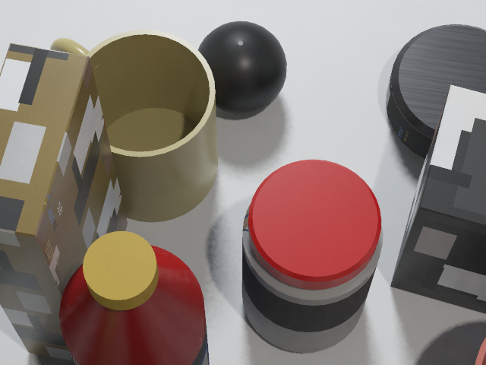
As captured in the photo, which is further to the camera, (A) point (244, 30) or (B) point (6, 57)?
(A) point (244, 30)

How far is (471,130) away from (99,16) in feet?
0.917

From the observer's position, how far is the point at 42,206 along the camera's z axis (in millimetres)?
471

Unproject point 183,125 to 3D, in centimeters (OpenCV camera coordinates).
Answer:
(-3.7, -3.6, 70.0)

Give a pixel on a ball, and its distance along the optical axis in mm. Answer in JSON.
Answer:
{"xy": [244, 66], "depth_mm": 661}

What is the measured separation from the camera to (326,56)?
726mm

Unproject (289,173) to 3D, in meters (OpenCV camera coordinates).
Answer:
(0.023, -0.004, 0.561)

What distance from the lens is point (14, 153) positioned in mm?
481

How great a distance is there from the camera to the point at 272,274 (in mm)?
550

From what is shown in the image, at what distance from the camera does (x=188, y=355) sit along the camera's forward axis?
1.660 ft

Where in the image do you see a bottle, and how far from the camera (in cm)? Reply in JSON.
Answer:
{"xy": [133, 306], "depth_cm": 46.4}

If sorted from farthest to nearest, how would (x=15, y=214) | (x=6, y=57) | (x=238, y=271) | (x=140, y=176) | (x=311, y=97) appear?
(x=311, y=97) → (x=238, y=271) → (x=140, y=176) → (x=6, y=57) → (x=15, y=214)

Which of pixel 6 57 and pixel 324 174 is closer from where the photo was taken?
pixel 6 57

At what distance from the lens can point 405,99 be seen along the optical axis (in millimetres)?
673

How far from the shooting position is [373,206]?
0.553 meters

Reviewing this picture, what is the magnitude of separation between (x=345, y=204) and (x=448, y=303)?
136 mm

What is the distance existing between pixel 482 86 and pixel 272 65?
0.416 feet

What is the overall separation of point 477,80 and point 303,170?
17.0 centimetres

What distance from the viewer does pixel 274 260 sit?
541mm
